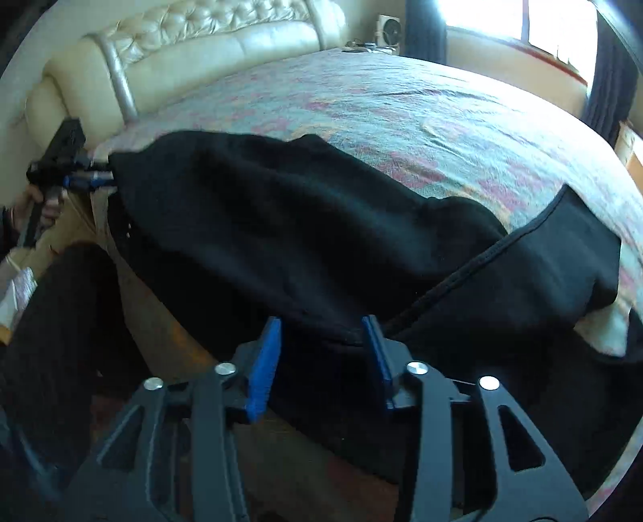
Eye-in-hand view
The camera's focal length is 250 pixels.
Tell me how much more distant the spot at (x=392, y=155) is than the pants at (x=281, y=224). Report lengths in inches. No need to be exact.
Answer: 5 in
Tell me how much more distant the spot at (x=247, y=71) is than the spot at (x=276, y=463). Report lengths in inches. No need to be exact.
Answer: 32 in
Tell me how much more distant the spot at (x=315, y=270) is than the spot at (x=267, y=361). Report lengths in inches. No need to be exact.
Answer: 4 in
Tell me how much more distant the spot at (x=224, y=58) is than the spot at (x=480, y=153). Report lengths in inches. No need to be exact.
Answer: 21 in
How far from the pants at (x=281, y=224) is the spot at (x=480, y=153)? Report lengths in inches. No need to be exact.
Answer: 14 in
